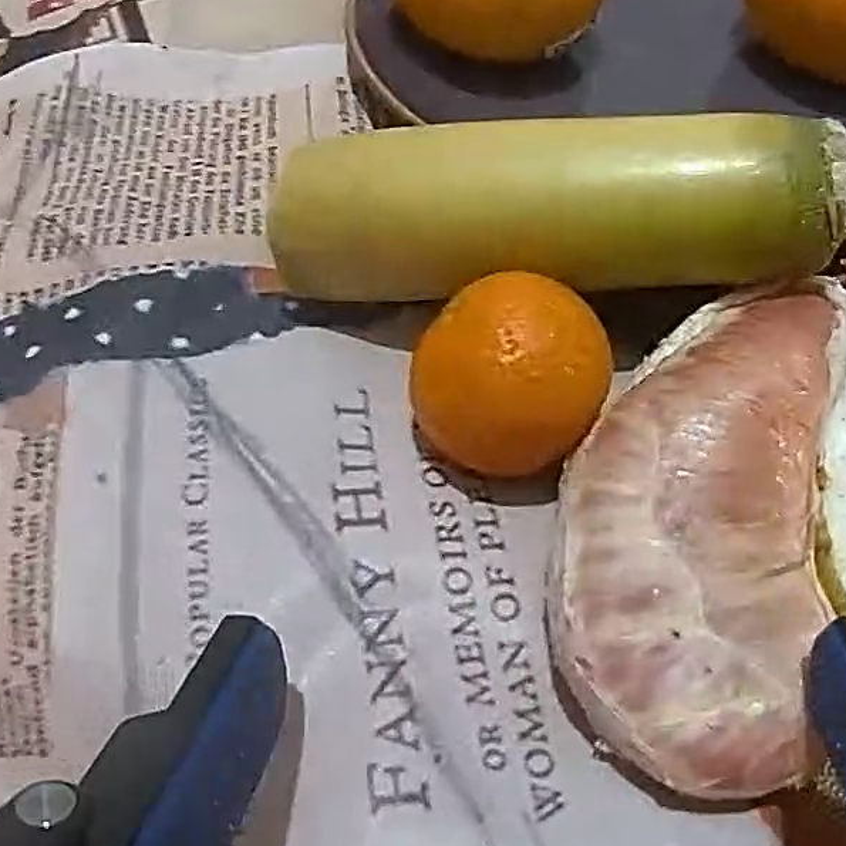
(1) The peeled pink pomelo segment at (687, 604) — how wide is it in reality?
Solution: Approx. 1.6 inches.
(2) how far apart the dark plate at (663, 46) and the peeled pink pomelo segment at (687, 604)
Solution: Approx. 7.7 inches.
